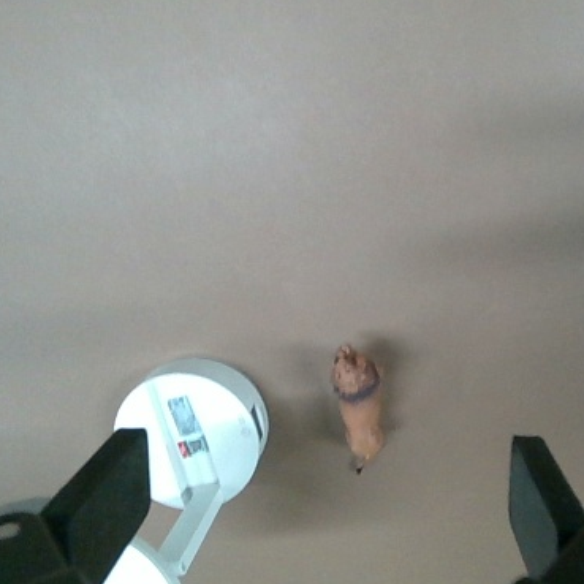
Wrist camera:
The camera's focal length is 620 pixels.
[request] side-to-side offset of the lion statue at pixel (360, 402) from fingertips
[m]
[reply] right 0.004
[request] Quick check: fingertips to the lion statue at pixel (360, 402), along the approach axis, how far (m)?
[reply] 0.264
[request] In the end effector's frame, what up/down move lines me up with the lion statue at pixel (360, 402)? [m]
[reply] down 0.078
